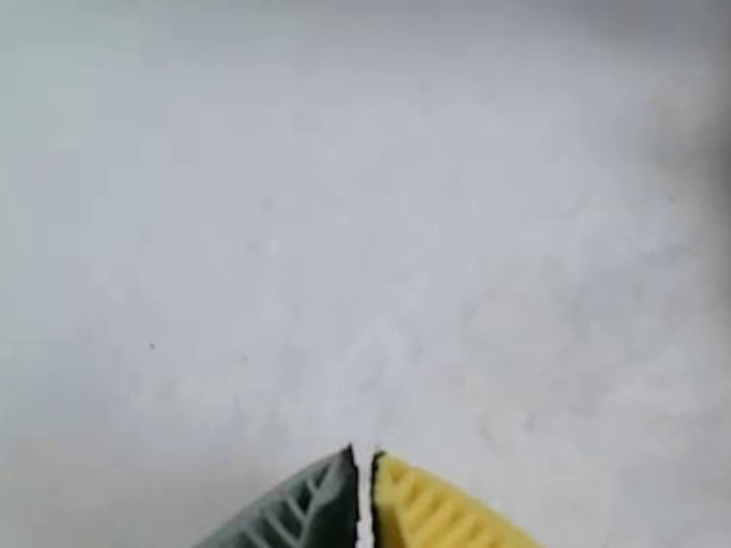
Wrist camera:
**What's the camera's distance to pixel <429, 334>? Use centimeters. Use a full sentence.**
From the lens, pixel <429, 334> is about 20.7 cm away.

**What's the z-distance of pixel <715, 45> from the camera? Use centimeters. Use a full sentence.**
In this image, the depth of pixel <715, 45> is roughly 24.0 cm.

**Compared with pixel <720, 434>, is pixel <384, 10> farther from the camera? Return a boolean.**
True

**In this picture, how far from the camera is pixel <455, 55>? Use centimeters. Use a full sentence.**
The distance from the camera to pixel <455, 55> comes out to 25.8 cm.

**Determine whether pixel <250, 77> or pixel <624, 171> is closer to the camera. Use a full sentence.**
Looking at pixel <250, 77> and pixel <624, 171>, the camera sits closer to pixel <624, 171>.

